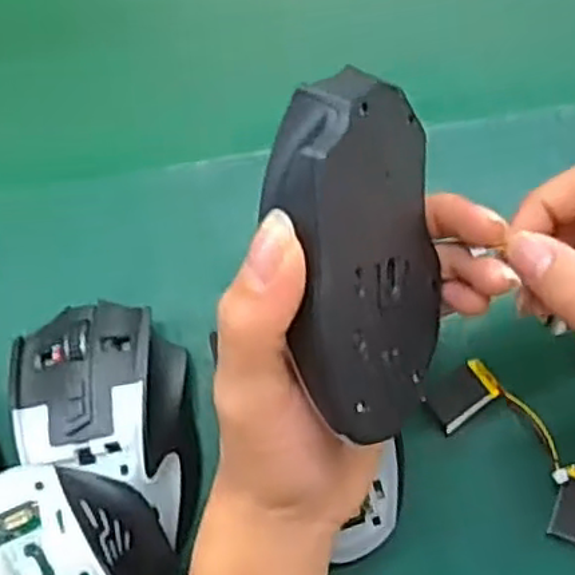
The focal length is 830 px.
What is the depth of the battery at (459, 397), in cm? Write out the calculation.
Edge pixels: (431, 418), (491, 372)
Actual span ≈ 3.4 cm
Apparent span = √((491 − 431)² + (418 − 372)²) = 76 px
Distance from the camera = focal length × actual span ÷ apparent span = 830 × 3.4 ÷ 76 = 37.1 cm
